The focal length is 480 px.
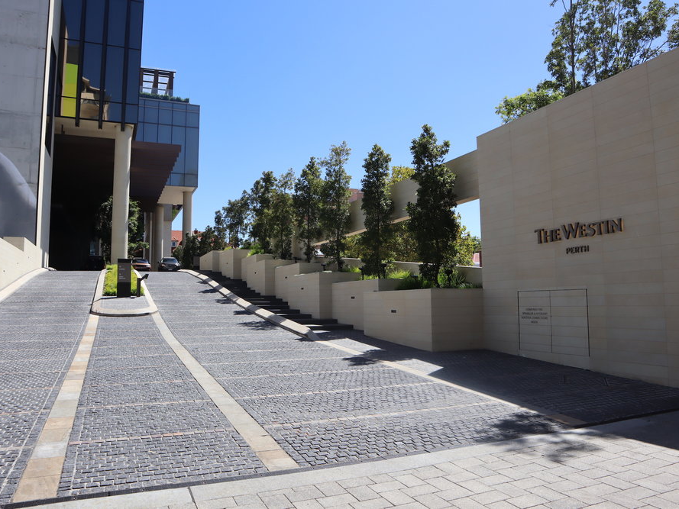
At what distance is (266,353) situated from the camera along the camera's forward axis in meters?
11.3

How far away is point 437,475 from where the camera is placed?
14.8ft

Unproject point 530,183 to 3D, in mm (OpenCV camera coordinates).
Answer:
(4557, -1695, 11611)

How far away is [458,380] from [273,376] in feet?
11.1

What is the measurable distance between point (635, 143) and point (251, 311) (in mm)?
13386

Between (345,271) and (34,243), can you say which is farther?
(34,243)

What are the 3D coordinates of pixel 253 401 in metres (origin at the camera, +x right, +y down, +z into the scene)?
(-1.27, 2.15, 7.10)

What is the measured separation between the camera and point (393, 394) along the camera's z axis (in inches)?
304

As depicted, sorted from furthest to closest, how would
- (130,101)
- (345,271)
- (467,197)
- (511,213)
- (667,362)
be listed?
(130,101) > (345,271) > (467,197) > (511,213) > (667,362)

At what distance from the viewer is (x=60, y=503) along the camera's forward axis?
150 inches

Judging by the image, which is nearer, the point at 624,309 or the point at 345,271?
the point at 624,309

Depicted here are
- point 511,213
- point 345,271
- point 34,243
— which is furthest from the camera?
point 34,243

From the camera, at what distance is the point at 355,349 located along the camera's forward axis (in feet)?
40.5

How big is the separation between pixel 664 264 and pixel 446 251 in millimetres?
5716

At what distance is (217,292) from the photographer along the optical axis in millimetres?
22950

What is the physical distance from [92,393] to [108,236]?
36.6 metres

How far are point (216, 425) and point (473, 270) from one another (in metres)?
10.4

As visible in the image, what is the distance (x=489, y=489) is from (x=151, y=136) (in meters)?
45.1

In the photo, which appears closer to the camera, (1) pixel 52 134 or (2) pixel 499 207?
(2) pixel 499 207

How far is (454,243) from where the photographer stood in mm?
13912

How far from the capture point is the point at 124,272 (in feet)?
64.3

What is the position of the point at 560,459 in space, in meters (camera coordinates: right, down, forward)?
(2.25, 2.09, 4.94)

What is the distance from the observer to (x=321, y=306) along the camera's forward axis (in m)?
17.7
